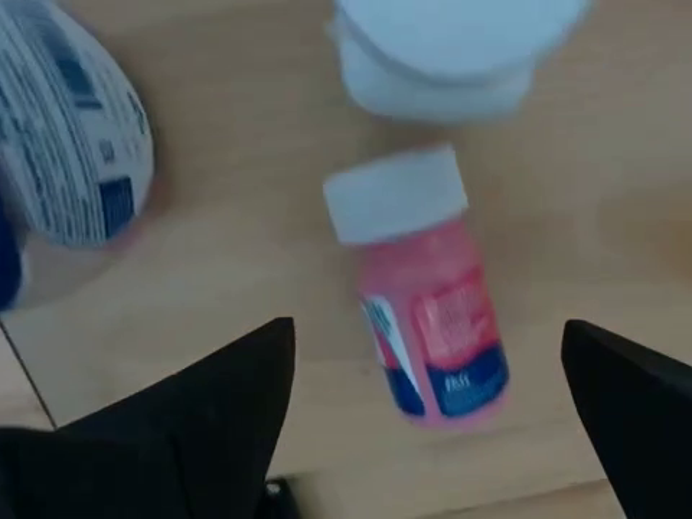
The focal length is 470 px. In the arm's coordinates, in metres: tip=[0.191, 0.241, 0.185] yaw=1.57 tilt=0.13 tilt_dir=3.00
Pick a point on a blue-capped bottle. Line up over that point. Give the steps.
Blue-capped bottle: pixel (18, 159)
Where the gripper would land: (431, 319)
Offset right in the picture ≈ -0.079 m
Offset up in the picture ≈ 0.043 m
Picture right, in the arm's axes = (cos(yaw), sin(yaw)) = (cos(1.57), sin(1.57)) = (0.001, 1.000)
Picture up, in the arm's axes = (-sin(yaw), cos(yaw)) = (-1.000, 0.001)
Move = offset right × picture right + offset up × picture up = -0.079 × (0.001, 1.000) + 0.043 × (-1.000, 0.001) = (-0.043, -0.079) m
Goal = tip + move = (0.191, 0.241) + (-0.043, -0.079) = (0.148, 0.162) m
Length of the move = √((-0.043)² + (-0.079)²) = 0.090 m
Lined up to begin with (within 0.02 m)? 0.090 ≥ 0.02, so no
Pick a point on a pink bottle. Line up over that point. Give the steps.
Pink bottle: pixel (423, 307)
Where the gripper would land: (431, 319)
Offset right in the picture ≈ -0.002 m
Offset up in the picture ≈ 0.003 m
Picture right, in the arm's axes = (cos(yaw), sin(yaw)) = (cos(1.57), sin(1.57)) = (0.001, 1.000)
Picture up, in the arm's axes = (-sin(yaw), cos(yaw)) = (-1.000, 0.001)
Move = offset right × picture right + offset up × picture up = -0.002 × (0.001, 1.000) + 0.003 × (-1.000, 0.001) = (-0.003, -0.002) m
Goal = tip + move = (0.191, 0.241) + (-0.003, -0.002) = (0.188, 0.239) m
Length of the move = √((-0.003)² + (-0.002)²) = 0.004 m
Lined up to begin with (within 0.02 m)? 0.004 < 0.02, so yes
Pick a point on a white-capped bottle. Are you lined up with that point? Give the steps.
White-capped bottle: pixel (446, 51)
Where the gripper would land: (431, 319)
Offset right in the picture ≈ -0.003 m
Offset up in the picture ≈ 0.057 m
Picture right, in the arm's axes = (cos(yaw), sin(yaw)) = (cos(1.57), sin(1.57)) = (0.001, 1.000)
Picture up, in the arm's axes = (-sin(yaw), cos(yaw)) = (-1.000, 0.001)
Move = offset right × picture right + offset up × picture up = -0.003 × (0.001, 1.000) + 0.057 × (-1.000, 0.001) = (-0.057, -0.003) m
Goal = tip + move = (0.191, 0.241) + (-0.057, -0.003) = (0.134, 0.238) m
Length of the move = √((-0.057)² + (-0.003)²) = 0.057 m
Lined up (within 0.02 m)? 0.057 ≥ 0.02, so no
